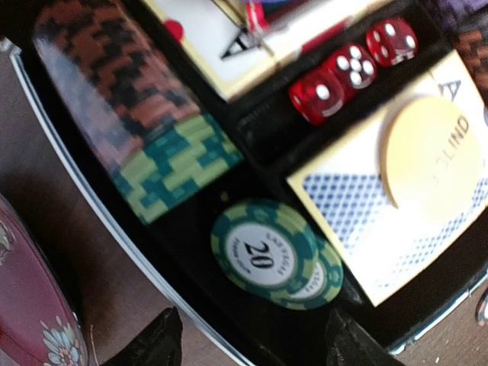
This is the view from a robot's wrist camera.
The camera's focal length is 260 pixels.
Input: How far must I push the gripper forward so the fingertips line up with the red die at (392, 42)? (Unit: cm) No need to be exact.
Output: 3 cm
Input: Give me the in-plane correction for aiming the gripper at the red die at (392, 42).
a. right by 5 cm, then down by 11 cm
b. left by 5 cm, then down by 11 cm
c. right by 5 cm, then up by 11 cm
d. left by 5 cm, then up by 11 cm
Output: c
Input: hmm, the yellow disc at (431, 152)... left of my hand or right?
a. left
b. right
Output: b
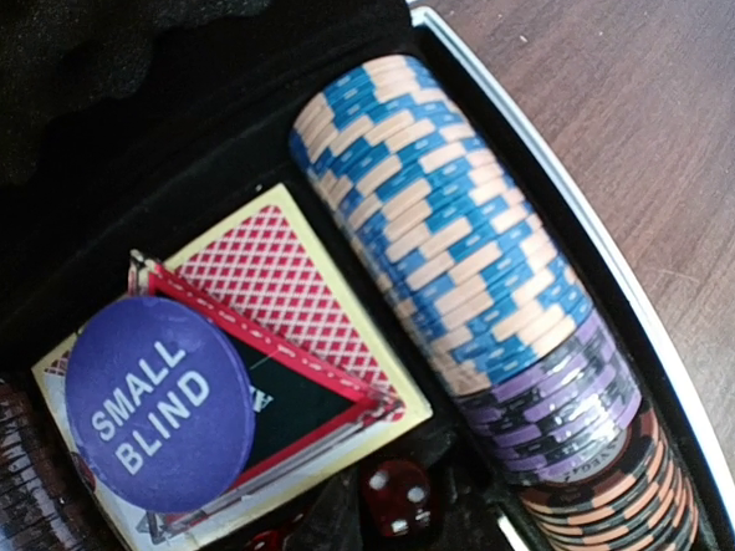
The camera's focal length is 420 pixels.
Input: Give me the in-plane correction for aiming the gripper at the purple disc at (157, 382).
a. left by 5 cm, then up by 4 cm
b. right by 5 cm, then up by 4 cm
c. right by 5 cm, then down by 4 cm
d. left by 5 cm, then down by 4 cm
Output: a
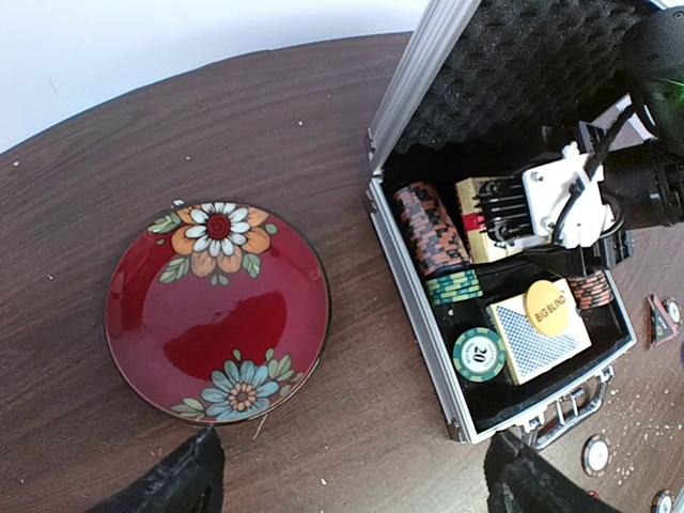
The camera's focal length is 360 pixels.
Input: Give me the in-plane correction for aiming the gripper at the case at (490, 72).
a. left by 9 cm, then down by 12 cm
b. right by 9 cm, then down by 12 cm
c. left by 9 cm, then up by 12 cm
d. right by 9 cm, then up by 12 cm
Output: d
